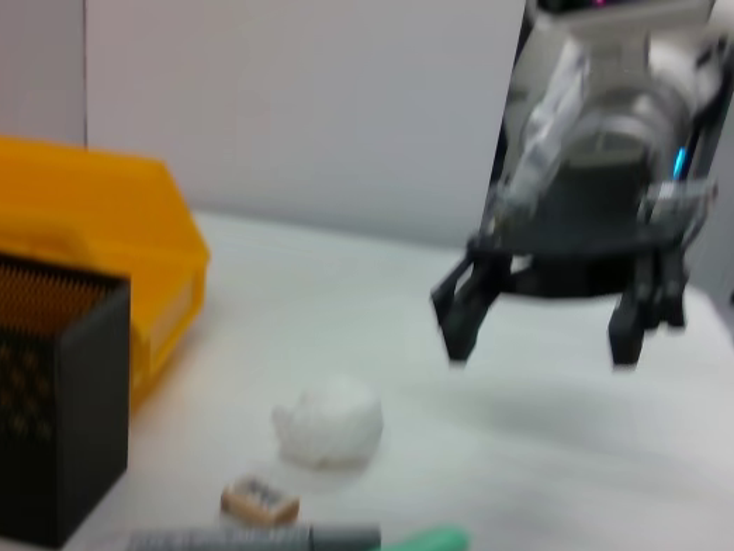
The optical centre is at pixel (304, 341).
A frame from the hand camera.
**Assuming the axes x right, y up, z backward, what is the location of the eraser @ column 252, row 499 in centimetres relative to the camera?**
(-2.4, -7.5, -40.4)

